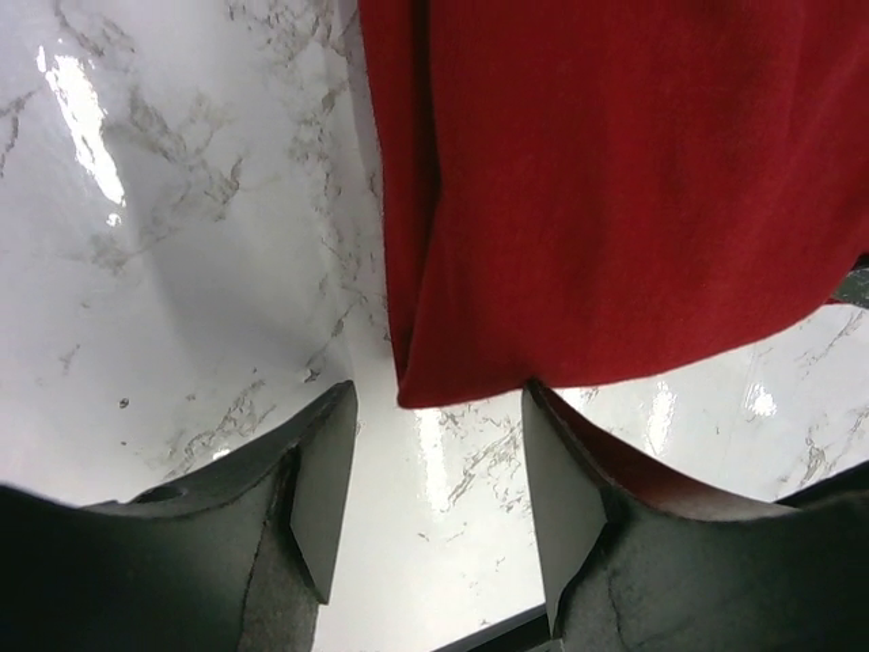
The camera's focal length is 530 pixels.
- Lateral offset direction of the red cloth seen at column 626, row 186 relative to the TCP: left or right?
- right
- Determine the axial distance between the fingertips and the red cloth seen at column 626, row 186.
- 33 mm
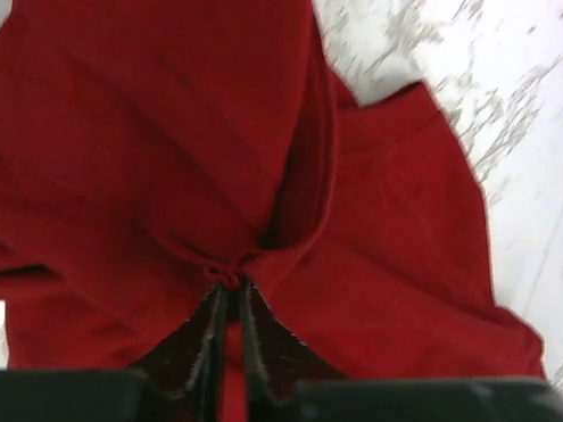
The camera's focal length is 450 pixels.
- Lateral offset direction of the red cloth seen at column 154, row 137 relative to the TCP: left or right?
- left
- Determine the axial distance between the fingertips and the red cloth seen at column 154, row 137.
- 46 mm
